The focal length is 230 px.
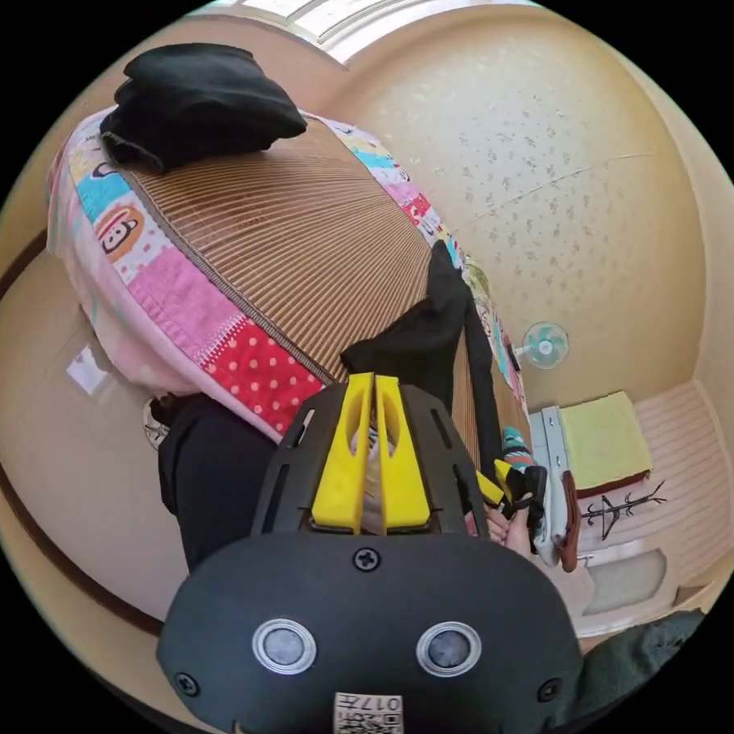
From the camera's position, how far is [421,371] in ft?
1.63

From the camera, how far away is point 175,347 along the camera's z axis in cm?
20.4

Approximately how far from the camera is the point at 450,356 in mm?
626

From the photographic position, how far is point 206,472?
0.20 meters

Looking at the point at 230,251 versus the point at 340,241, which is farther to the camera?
the point at 340,241

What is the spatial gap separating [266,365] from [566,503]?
1301 millimetres

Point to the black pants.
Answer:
[427, 345]

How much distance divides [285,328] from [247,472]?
0.19m

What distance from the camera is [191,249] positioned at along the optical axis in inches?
9.09

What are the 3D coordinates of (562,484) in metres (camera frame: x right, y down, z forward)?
(0.964, 0.569, 0.782)

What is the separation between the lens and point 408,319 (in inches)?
21.56

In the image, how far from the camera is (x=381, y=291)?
0.51m

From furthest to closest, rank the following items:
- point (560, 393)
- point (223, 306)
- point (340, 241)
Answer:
1. point (560, 393)
2. point (340, 241)
3. point (223, 306)

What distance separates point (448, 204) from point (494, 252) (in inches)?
20.24

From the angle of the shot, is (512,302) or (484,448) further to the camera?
(512,302)

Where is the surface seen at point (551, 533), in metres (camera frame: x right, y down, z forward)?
(0.823, 0.734, 0.640)

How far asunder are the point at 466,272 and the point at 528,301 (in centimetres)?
77.0

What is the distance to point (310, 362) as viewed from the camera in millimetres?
309
